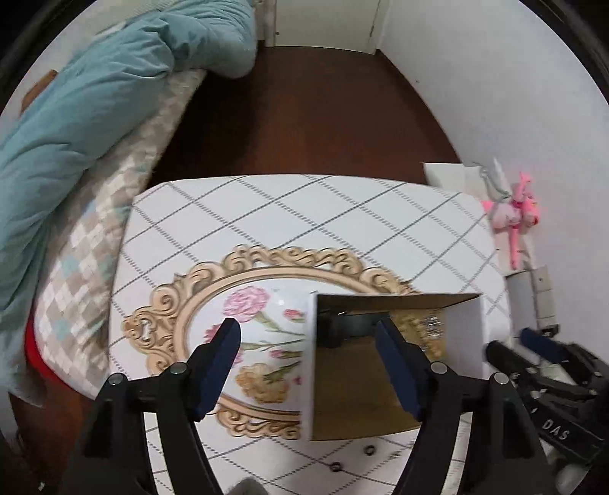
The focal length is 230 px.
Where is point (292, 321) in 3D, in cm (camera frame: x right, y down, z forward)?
(-1.5, 6.5, 23.6)

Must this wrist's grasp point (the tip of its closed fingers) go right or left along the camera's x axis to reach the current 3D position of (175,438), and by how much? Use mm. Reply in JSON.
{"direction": "left", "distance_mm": 36}

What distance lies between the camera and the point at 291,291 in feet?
0.808

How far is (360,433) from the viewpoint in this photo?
146mm

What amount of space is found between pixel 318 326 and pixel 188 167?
2.994 feet

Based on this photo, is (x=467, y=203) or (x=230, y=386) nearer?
(x=230, y=386)

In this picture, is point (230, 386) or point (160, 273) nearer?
point (230, 386)

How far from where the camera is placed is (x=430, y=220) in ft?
0.961

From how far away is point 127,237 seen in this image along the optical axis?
0.248m

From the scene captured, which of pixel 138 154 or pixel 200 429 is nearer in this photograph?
pixel 200 429

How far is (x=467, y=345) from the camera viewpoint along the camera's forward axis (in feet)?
0.638

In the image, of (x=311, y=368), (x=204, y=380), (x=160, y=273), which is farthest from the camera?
(x=160, y=273)

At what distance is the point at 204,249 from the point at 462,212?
37.5 centimetres

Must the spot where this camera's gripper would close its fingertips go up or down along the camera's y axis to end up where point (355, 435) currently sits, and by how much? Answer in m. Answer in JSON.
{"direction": "down", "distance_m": 0.104}

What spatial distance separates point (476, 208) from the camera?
31.4cm

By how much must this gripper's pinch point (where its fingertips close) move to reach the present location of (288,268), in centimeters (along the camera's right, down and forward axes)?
(-2.0, -2.4, 12.4)

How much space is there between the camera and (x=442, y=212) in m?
0.301

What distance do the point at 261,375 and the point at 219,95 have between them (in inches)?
54.07

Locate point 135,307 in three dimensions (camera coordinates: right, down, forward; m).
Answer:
(-0.205, 0.058, 0.221)

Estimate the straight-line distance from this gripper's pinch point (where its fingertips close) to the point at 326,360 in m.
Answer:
0.116

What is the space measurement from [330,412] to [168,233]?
278 millimetres

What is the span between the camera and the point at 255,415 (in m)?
0.198

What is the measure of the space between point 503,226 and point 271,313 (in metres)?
0.779

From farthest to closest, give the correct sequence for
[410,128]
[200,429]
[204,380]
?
[410,128], [200,429], [204,380]

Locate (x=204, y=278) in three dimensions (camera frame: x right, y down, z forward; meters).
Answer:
(-0.114, 0.022, 0.242)

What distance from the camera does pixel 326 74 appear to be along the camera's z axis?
1.152 meters

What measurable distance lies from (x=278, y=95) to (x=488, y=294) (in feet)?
4.175
